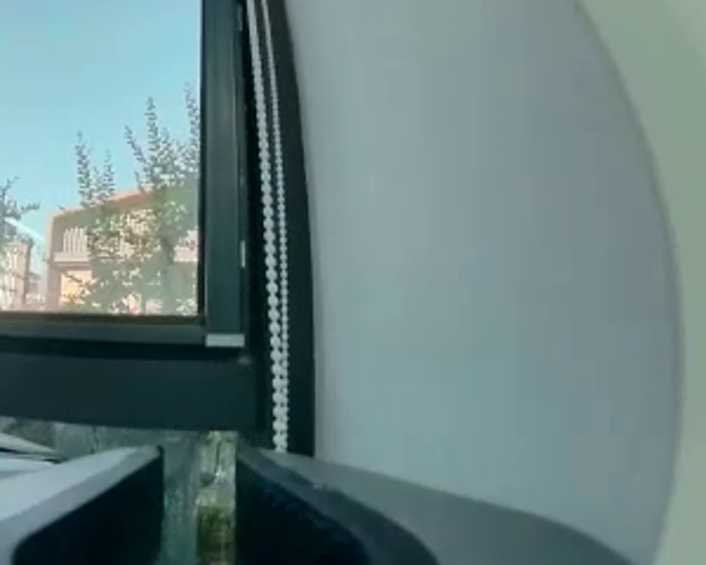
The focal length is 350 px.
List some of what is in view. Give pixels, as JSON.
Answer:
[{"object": "glass", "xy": [57, 151]}, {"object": "chain", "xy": [271, 201]}]

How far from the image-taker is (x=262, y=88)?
0.284 meters

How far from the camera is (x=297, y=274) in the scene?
26.5cm

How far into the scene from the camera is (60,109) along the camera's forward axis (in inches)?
10.71

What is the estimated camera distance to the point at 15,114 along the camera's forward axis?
0.820ft

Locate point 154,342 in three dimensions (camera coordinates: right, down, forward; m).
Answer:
(-0.156, 0.051, 0.253)

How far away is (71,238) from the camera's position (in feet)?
0.898

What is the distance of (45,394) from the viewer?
0.710 feet

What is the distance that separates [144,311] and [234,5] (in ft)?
1.175

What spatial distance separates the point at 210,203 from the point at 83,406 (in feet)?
0.699

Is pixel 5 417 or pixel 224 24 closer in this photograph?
pixel 5 417

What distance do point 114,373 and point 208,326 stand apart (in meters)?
0.094

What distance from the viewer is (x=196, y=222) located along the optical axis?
0.318 meters

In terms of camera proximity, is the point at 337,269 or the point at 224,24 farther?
the point at 224,24

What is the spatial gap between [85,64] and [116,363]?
1.129 ft

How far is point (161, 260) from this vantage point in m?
0.305

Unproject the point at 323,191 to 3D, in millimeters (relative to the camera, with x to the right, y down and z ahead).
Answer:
(-18, -63, 251)
